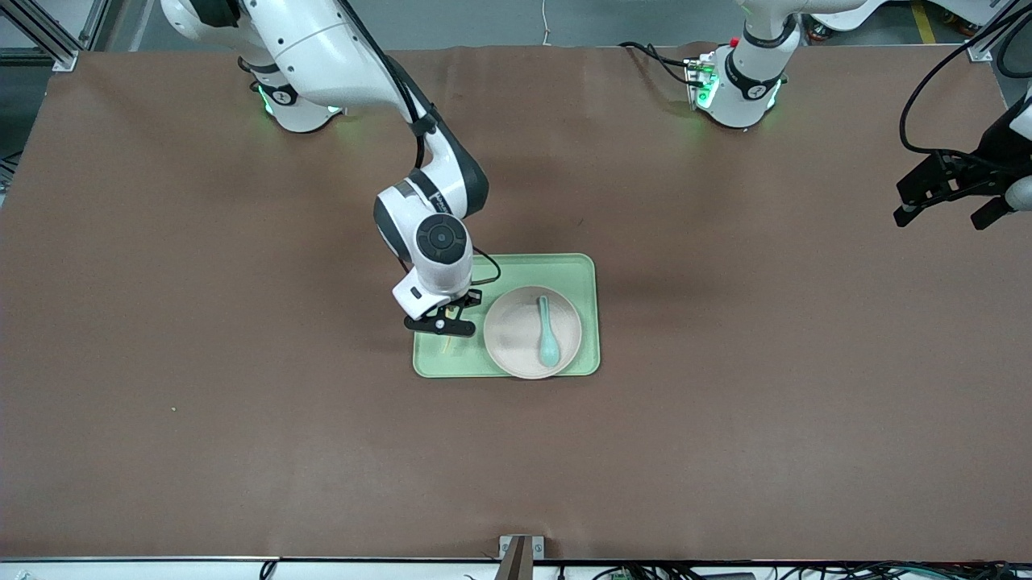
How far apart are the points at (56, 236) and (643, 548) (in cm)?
142.9
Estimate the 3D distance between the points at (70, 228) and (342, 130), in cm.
65.0
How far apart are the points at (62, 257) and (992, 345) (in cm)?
199.4
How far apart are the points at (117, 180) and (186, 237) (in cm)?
25.2
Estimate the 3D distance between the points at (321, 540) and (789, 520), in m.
0.86
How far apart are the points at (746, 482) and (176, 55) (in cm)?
168.9
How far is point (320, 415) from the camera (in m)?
1.06
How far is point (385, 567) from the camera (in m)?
0.97
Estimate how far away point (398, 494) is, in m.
1.01
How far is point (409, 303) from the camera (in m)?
0.85
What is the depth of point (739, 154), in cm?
125.7
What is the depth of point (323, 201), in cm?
123.7
